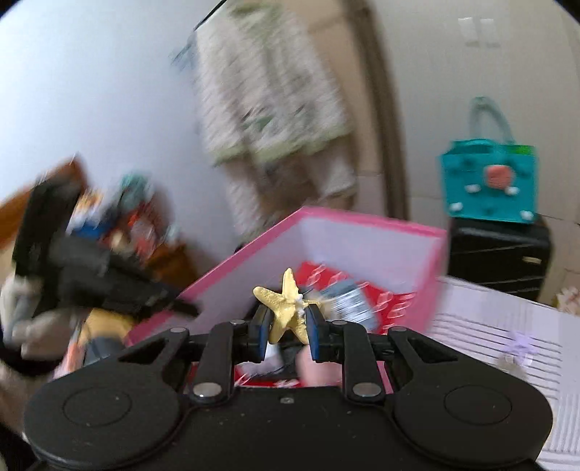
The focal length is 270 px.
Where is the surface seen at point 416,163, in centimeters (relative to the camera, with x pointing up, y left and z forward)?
(31.6, -46.1, 85.0)

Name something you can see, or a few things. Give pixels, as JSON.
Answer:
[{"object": "yellow star", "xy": [286, 308]}]

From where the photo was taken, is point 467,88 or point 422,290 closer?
point 422,290

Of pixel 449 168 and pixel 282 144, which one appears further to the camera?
pixel 282 144

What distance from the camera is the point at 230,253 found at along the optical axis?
5.522ft

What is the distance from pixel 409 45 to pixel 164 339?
98.5cm

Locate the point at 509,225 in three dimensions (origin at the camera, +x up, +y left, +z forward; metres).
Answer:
(0.077, -0.644, 0.584)

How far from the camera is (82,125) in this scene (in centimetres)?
93.2

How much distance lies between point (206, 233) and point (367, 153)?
0.987 metres

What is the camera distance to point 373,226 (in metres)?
0.312

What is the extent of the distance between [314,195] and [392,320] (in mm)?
1057

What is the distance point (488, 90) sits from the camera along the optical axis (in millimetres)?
535

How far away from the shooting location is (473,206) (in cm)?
63.8

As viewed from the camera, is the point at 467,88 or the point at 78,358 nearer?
the point at 467,88

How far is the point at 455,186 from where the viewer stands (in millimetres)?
645

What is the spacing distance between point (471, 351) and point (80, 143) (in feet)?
5.130

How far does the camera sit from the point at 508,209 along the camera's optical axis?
561 millimetres

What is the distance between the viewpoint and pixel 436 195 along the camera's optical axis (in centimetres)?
86.3
